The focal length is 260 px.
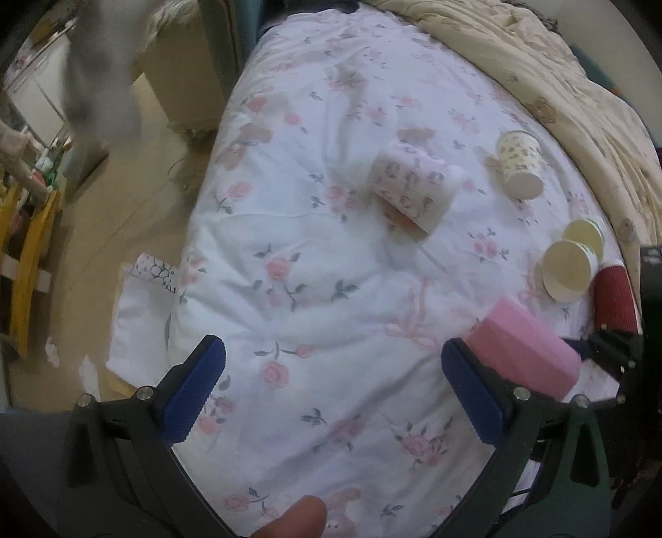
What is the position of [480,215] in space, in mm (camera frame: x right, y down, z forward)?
(163, -55, 243)

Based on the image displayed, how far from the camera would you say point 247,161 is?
214 millimetres

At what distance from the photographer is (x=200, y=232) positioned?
0.194 meters

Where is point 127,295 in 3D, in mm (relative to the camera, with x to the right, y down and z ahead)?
(-519, 75, 488)

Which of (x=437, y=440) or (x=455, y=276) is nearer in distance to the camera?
(x=437, y=440)

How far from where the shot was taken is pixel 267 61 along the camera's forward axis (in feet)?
0.903

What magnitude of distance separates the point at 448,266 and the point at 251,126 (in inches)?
9.61

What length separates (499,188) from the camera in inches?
10.21

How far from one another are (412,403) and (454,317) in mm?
85

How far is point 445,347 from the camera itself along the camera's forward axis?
106mm

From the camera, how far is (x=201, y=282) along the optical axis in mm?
181

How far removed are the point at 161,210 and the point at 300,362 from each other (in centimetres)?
84.9

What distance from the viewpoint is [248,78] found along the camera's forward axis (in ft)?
0.885

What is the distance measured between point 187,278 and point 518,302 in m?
0.320

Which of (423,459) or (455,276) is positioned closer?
(423,459)

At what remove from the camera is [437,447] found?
0.530 ft

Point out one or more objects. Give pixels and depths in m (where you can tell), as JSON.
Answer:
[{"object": "beige blanket", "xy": [558, 75]}, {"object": "floral quilt", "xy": [332, 289], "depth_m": 0.201}, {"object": "red cup", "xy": [614, 298]}]

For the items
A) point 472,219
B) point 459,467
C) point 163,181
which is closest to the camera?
point 459,467
